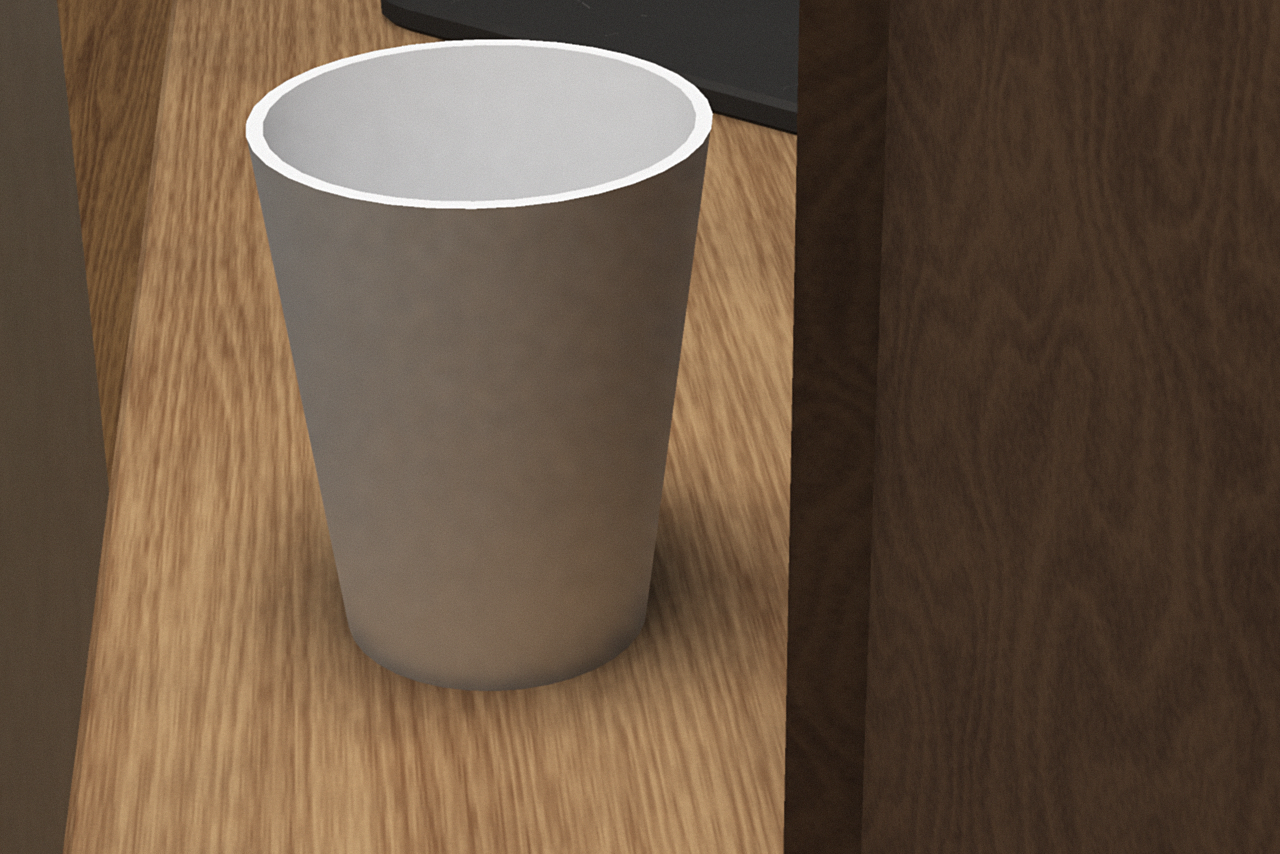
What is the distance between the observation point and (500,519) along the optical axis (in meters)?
0.537

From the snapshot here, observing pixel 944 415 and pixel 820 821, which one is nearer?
pixel 944 415

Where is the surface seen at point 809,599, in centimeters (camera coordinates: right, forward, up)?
(2.2, 37.3, -2.3)

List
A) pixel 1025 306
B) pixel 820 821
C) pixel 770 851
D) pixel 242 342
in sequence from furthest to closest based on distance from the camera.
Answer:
pixel 242 342
pixel 770 851
pixel 820 821
pixel 1025 306

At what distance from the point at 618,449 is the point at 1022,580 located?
0.786 feet

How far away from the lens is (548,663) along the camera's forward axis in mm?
559

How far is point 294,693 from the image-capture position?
56.0cm

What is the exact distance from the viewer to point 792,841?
0.391 metres

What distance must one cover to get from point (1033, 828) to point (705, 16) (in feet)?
1.983

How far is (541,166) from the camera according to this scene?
581mm

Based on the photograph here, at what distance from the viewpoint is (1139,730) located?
275mm

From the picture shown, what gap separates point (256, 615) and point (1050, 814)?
0.308m

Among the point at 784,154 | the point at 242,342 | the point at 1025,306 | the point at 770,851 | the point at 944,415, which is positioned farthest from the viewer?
the point at 784,154

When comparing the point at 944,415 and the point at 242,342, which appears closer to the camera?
the point at 944,415

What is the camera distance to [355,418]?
53.3 cm

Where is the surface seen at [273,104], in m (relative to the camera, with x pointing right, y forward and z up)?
(-0.071, 0.545, 0.062)

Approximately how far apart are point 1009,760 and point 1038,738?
12 mm

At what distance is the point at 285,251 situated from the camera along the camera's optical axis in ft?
1.725

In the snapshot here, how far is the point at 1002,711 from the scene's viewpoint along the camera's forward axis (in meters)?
0.317

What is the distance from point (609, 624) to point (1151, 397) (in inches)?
12.17

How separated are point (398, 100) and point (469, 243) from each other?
8.1 cm

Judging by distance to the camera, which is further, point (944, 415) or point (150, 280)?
point (150, 280)

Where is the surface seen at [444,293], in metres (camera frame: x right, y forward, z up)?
(-0.035, 0.509, 0.024)
